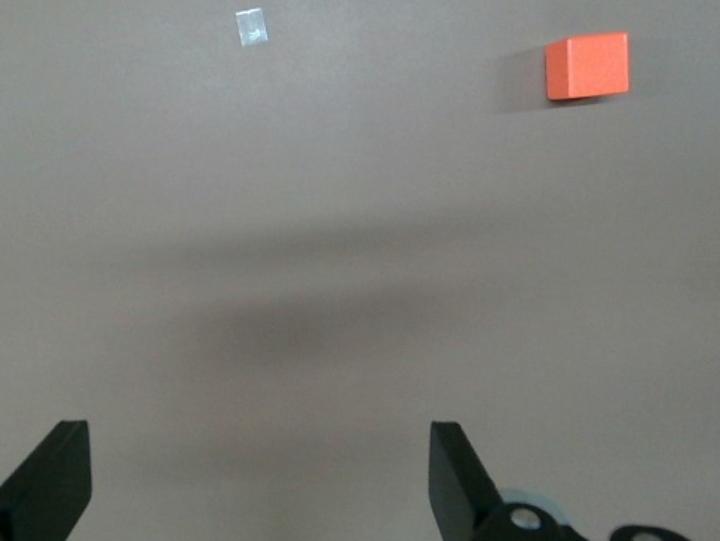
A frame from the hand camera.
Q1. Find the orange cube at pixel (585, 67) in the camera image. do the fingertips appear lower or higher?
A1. Lower.

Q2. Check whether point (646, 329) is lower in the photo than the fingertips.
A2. No.

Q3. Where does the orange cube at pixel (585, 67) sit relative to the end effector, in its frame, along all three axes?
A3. Right 0.251 meters / up 0.158 meters / forward 0.332 meters.

